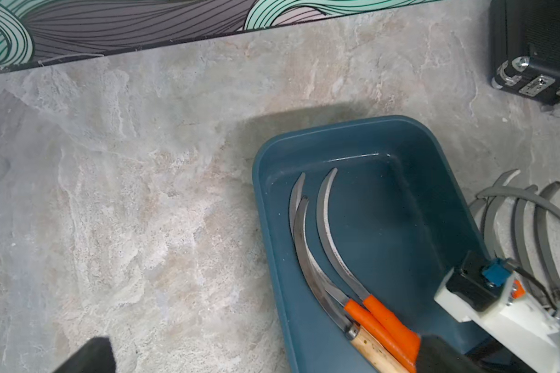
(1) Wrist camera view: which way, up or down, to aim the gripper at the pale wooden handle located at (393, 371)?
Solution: Down.
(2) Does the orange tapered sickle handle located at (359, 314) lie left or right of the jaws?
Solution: Right.
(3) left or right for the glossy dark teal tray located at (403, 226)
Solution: Right.
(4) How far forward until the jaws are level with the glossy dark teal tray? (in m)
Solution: 0.279 m.
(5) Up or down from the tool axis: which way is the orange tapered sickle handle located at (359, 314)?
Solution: Down.
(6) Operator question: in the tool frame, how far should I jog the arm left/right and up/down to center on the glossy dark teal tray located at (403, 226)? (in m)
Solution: Right by 0.187 m; down by 0.165 m.
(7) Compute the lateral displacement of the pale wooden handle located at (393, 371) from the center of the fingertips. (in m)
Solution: Right by 0.145 m.
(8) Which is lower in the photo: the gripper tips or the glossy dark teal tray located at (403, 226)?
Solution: The gripper tips.
